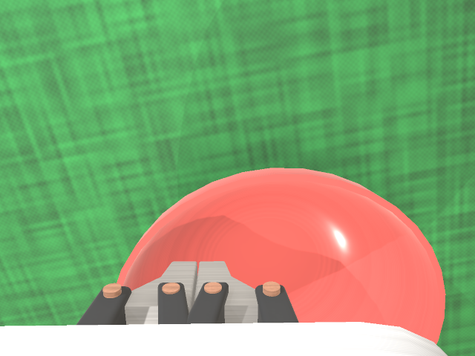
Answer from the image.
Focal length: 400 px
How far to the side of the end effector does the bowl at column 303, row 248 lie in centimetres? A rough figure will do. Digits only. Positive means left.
-6

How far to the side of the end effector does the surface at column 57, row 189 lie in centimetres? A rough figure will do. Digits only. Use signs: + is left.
+9

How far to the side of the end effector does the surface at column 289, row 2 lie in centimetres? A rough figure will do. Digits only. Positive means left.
-4

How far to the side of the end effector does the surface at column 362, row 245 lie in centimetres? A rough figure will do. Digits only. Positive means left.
-9

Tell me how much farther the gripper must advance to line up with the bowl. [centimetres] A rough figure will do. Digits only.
11

